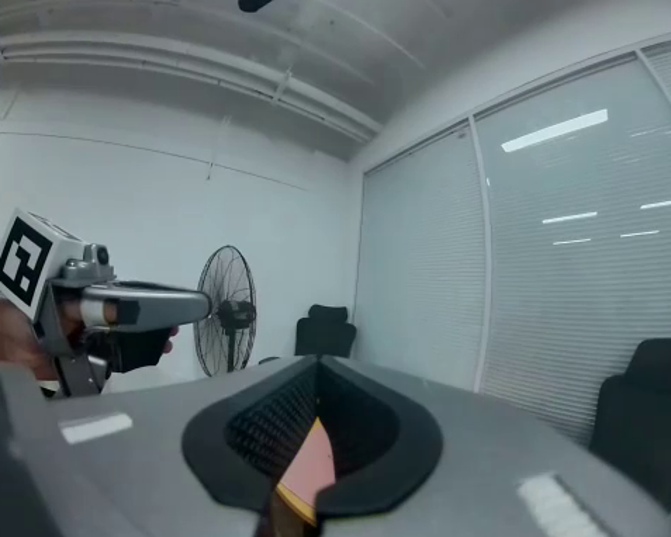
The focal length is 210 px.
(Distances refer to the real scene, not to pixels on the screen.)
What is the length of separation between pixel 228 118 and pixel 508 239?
225.4 cm

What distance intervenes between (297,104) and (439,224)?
4.743 feet

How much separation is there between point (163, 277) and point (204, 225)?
0.50m

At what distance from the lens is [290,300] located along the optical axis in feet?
5.95

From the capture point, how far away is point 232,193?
155.1 centimetres

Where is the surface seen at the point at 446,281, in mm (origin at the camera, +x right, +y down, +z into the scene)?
(649, 83, 1174)

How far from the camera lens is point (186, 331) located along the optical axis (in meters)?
1.37

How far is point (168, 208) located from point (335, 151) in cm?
170.5

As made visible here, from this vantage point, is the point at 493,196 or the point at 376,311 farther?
the point at 376,311

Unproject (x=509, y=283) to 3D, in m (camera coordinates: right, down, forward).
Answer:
(0.839, 0.082, 0.873)

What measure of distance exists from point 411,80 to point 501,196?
135.6 centimetres

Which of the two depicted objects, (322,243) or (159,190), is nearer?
(159,190)

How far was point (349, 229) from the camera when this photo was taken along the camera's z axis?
201.6 centimetres

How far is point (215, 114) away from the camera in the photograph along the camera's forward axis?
1.44 meters

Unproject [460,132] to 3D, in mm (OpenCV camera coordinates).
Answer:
(822, -855, 1111)

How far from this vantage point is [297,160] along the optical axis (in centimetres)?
184.7

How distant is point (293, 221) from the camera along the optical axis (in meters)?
1.82

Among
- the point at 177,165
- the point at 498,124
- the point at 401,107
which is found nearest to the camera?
the point at 498,124

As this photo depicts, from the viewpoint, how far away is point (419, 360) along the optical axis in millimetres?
1247

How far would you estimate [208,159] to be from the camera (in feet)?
4.71

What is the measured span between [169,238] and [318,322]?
139.1 centimetres

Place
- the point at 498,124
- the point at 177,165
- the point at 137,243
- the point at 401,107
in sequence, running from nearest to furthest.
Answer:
the point at 498,124, the point at 137,243, the point at 177,165, the point at 401,107

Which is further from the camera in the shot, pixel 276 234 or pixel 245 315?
pixel 276 234
